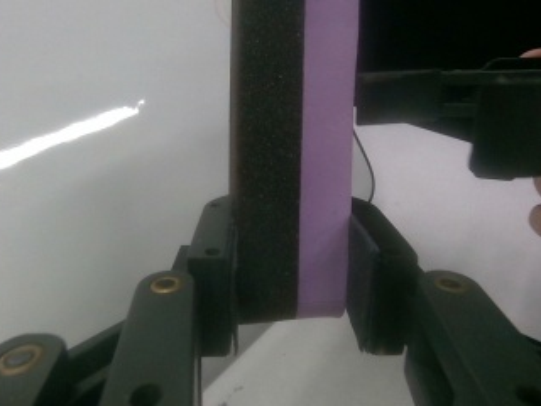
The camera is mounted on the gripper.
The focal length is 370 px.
- Give me the range from the camera to pixel <29, 361>. (in cm)
- ~5.2 centimeters
- Which of pixel <426, 332> and pixel <240, 366> is at the greater distance from the camera?
- pixel <240, 366>
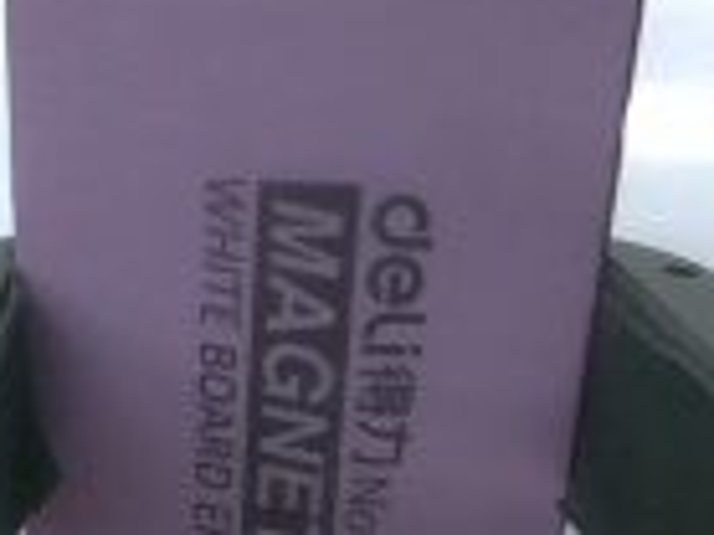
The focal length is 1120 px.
- Give me the range from the camera to pixel <459, 54>. (in cm)
- ~8.6 centimeters
- Which of pixel <685, 84> and pixel <598, 378> is at the greater distance from the camera?
- pixel <685, 84>
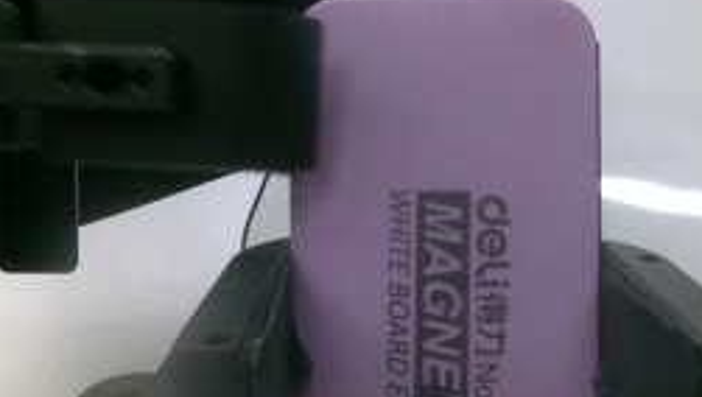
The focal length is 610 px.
- Give me the range from the camera to pixel <205, 121>. (in cm)
- ~9.0 centimeters
- Which of pixel <208, 348> and pixel <82, 85> is at the greater distance from the camera?
- pixel <82, 85>
